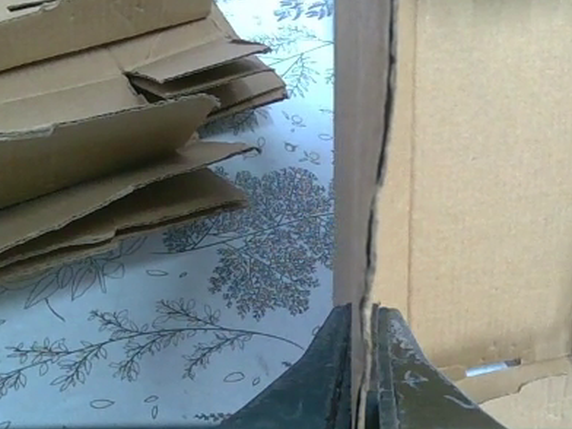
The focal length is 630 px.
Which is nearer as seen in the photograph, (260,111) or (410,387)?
(410,387)

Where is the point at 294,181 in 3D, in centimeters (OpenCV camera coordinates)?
(0.6, -1.7, 33.8)

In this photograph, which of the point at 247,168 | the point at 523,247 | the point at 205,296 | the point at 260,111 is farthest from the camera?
the point at 260,111

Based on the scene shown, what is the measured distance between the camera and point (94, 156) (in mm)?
249

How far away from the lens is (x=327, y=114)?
37.5 cm

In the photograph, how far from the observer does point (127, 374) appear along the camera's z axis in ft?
0.847

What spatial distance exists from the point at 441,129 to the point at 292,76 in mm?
170

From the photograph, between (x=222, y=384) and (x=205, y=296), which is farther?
(x=205, y=296)

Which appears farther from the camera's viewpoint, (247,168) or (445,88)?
(247,168)

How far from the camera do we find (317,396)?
0.287ft

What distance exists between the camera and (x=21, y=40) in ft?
0.986

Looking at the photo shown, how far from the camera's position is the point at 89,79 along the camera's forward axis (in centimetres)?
32.1

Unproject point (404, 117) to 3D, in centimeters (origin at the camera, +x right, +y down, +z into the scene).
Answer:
(4.5, -3.6, 23.1)

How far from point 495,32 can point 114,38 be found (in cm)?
19.1

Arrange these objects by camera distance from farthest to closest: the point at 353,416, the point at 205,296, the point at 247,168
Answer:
the point at 247,168
the point at 205,296
the point at 353,416

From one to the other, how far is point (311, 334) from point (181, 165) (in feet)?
0.306

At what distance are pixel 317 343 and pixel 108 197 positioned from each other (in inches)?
6.07

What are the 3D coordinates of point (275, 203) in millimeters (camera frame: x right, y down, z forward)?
(-4, -5, 326)

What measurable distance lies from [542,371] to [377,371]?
0.198 metres

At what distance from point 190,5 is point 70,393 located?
201mm

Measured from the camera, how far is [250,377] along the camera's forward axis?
0.267 metres

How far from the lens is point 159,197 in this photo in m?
0.273

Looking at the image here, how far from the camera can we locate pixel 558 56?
9.59 inches
